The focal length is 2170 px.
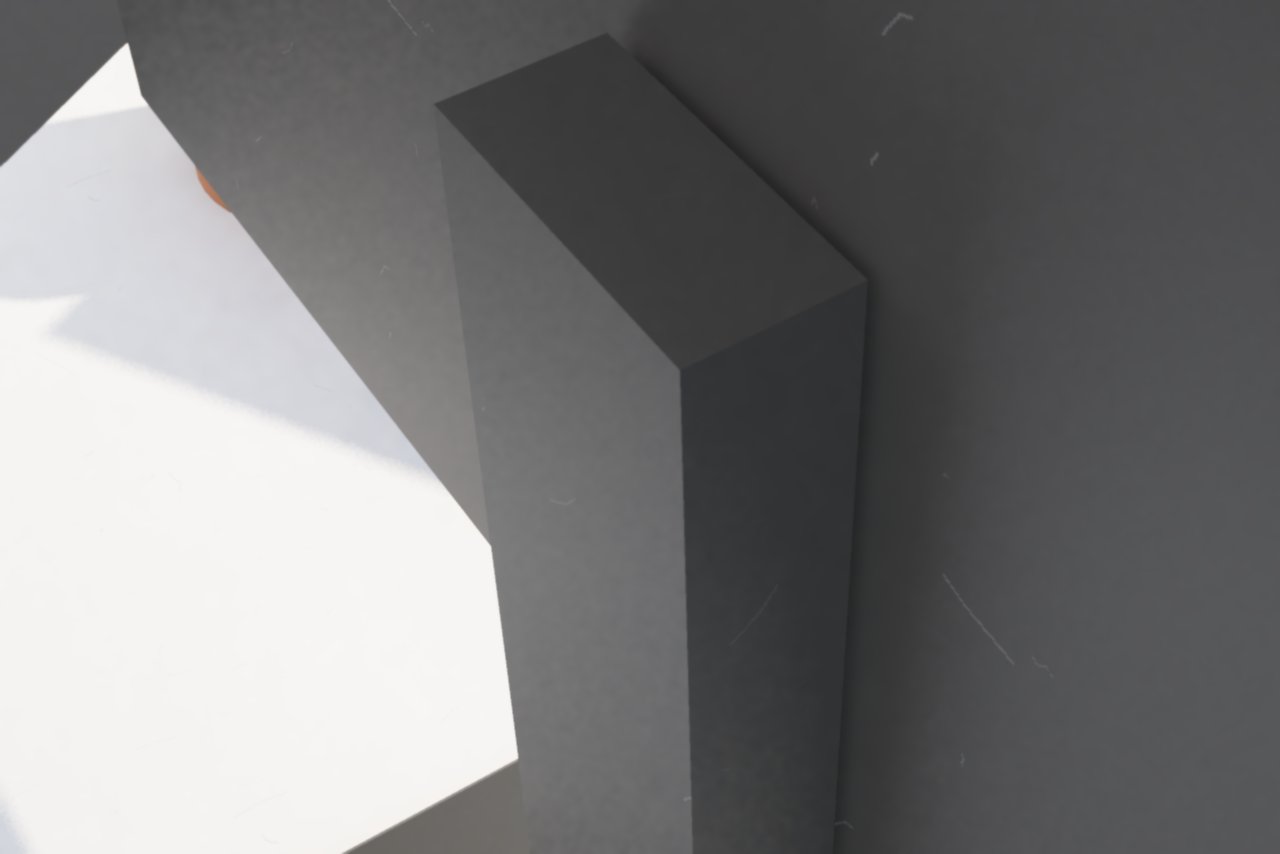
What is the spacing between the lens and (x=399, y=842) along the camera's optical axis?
1.669 ft

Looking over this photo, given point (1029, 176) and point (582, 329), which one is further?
point (582, 329)

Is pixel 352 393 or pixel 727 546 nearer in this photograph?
pixel 727 546

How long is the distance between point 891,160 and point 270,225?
26.5cm

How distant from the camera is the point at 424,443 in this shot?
438mm

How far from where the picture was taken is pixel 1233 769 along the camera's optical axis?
8.72 inches

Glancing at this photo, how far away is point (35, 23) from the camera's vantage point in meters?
2.27

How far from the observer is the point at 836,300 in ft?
0.79

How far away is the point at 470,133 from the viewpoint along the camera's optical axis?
261 mm

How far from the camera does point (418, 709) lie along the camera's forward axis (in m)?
0.55

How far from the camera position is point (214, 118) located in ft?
1.56

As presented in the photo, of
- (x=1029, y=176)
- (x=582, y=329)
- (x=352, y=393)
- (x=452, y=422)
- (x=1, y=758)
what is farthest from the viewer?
(x=352, y=393)

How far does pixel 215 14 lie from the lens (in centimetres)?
43.8

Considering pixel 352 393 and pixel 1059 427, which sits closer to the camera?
pixel 1059 427

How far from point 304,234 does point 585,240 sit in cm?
21.3

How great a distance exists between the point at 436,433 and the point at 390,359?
0.02 metres

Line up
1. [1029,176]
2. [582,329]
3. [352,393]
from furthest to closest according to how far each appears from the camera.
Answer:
[352,393], [582,329], [1029,176]

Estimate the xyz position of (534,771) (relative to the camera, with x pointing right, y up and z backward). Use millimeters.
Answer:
(-18, -57, -363)

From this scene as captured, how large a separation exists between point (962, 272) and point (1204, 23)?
0.177 feet

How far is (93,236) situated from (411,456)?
0.14 metres

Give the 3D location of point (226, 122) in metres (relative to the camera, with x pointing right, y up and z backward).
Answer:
(-0.089, 0.065, -0.467)

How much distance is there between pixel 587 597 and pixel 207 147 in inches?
9.13

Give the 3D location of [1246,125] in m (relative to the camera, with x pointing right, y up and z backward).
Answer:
(0.049, 0.025, -0.177)
